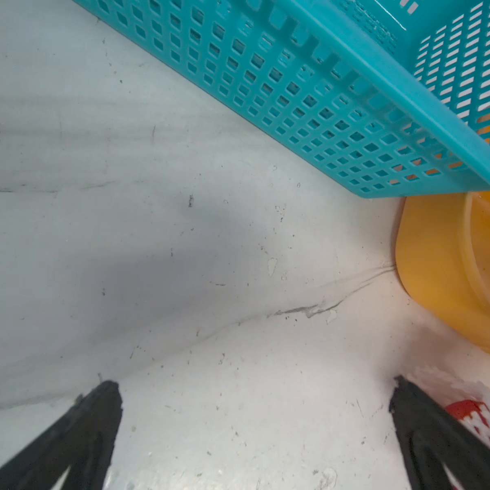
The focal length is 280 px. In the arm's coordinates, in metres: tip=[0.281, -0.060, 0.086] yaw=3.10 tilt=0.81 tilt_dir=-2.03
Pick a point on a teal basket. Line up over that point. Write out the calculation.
Teal basket: at (415, 96)
Going straight down, the gripper lands at: (213, 366)
Offset right in the image ≈ 0.046 m
Offset up in the image ≈ 0.099 m
Image right, in the arm's axes = (cos(yaw), sin(yaw)) = (cos(3.10), sin(3.10)) = (-0.999, 0.042)
Image up, in the arm's axes = (-sin(yaw), cos(yaw)) = (-0.042, -0.999)
Move = offset right × image right + offset up × image up = 0.046 × (-0.999, 0.042) + 0.099 × (-0.042, -0.999) = (-0.050, -0.097) m
Goal = tip + move = (0.281, -0.060) + (-0.050, -0.097) = (0.231, -0.157) m
Distance to move = √((-0.050)² + (-0.097)²) = 0.109 m
Already lined up (within 0.02 m)? 0.109 ≥ 0.02, so no
